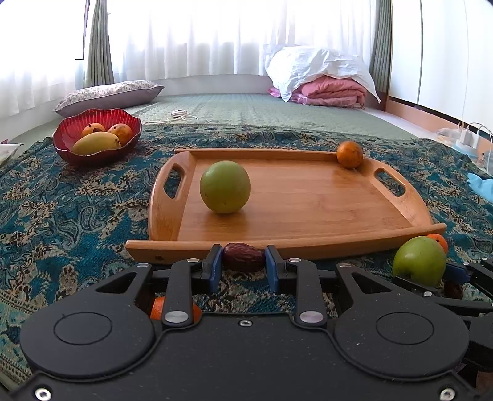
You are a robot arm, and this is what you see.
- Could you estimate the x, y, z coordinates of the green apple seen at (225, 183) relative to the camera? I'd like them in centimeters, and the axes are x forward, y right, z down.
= (24.2, -2.1, -1.2)
